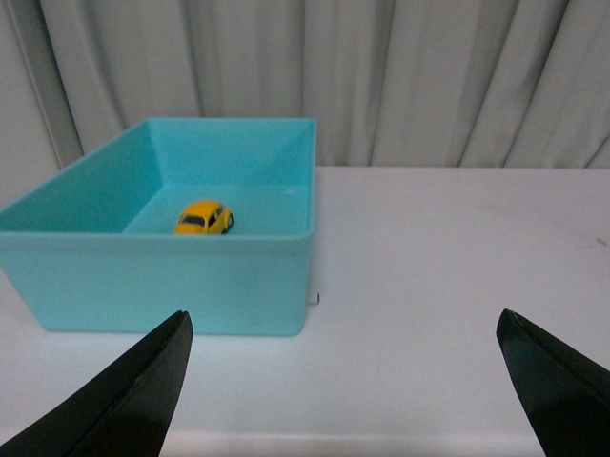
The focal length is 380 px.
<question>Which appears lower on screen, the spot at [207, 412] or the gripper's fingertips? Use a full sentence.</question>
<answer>The spot at [207, 412] is lower in the image.</answer>
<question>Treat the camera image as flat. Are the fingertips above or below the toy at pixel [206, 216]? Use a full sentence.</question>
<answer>In the camera image, the fingertips are below the toy at pixel [206, 216].</answer>
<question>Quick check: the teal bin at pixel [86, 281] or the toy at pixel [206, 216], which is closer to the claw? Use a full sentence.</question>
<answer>Of the toy at pixel [206, 216] and the teal bin at pixel [86, 281], the fingertips are closer to the teal bin.</answer>
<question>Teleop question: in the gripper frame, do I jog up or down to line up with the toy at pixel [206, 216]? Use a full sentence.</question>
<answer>For pointing at the toy at pixel [206, 216], the required vertical shift in the gripper frame is down.</answer>
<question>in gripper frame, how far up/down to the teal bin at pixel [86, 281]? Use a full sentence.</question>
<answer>For the arm to point straight at the teal bin at pixel [86, 281], its up/down shift in the gripper's frame is 4.1 inches down.</answer>
